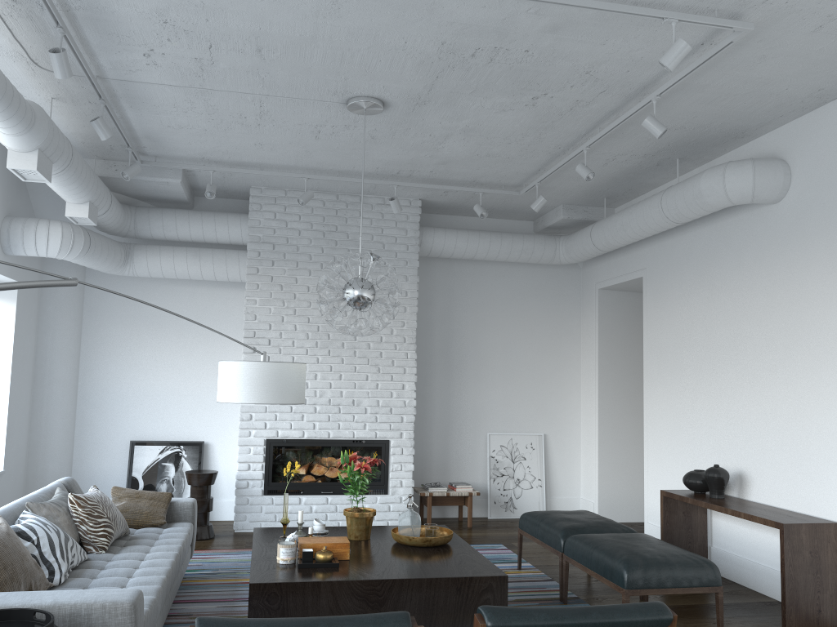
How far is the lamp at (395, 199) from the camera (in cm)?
645.8
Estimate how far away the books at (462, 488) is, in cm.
729.3
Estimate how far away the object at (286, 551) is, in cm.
391.2
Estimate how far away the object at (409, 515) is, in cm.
451.6
